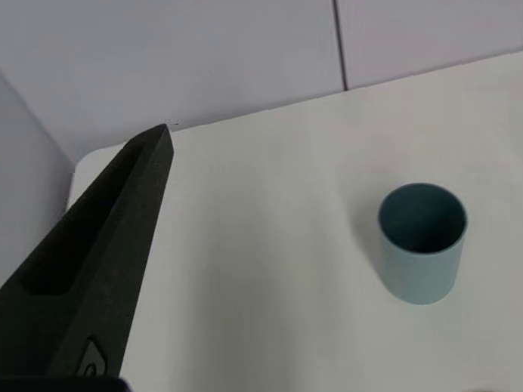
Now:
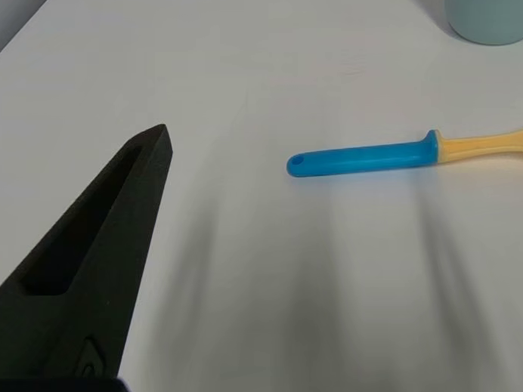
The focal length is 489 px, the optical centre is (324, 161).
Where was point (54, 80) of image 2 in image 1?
hidden
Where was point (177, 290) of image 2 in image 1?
out of view
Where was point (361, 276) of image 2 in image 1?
out of view
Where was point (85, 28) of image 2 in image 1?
hidden
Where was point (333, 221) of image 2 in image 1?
out of view
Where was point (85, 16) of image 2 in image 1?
hidden
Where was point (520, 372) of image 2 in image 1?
out of view
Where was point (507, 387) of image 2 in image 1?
out of view
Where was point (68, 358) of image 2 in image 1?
on the gripper
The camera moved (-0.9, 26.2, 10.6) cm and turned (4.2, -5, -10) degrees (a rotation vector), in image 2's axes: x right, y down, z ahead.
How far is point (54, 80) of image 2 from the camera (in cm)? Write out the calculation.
Match in image 1: hidden, so can't triangulate
Estimated depth ≈ 34.0 cm
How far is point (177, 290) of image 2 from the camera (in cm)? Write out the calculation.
Match in image 1: out of view, so can't triangulate
Estimated depth ≈ 20.5 cm
